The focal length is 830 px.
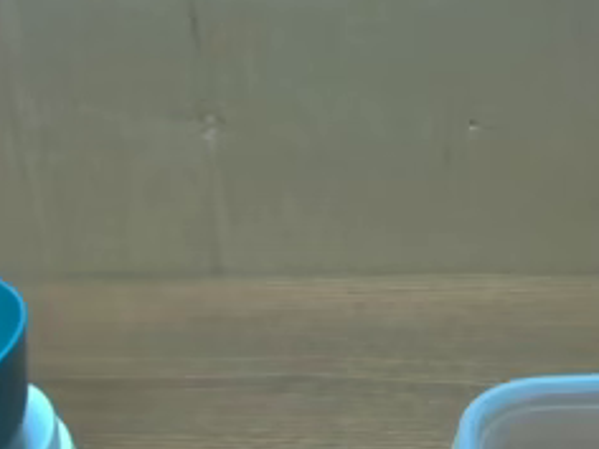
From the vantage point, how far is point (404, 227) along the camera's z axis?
620 mm

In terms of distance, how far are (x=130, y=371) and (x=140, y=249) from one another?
0.161 metres

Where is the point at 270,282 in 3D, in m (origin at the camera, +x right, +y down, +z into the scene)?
(-0.021, 0.046, 0.631)

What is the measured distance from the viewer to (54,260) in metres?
0.675

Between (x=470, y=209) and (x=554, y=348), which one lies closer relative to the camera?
(x=554, y=348)

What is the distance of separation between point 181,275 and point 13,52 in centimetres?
20.3

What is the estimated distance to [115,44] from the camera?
60.9 cm

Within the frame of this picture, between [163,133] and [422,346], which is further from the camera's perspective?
[163,133]

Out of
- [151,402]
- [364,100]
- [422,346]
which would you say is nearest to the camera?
[151,402]

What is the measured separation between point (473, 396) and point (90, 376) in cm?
23.6

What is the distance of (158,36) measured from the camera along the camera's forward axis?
1.976 ft

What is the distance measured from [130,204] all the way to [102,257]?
0.053 meters

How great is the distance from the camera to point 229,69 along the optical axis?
60.1cm

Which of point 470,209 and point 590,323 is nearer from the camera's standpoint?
point 590,323

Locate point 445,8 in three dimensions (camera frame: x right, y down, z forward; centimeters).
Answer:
(9.9, -14.3, 56.5)

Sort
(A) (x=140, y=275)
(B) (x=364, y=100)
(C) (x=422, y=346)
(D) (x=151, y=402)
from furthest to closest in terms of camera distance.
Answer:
(A) (x=140, y=275) > (B) (x=364, y=100) > (C) (x=422, y=346) > (D) (x=151, y=402)

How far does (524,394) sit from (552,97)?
302 millimetres

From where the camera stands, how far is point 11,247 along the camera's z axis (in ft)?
2.221

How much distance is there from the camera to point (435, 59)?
0.577m

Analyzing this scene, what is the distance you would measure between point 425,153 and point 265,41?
0.137 m

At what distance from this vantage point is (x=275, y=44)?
23.27 inches

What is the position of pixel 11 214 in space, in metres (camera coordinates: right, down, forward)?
(-0.226, -0.006, 0.666)

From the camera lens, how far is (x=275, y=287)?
2.052 feet
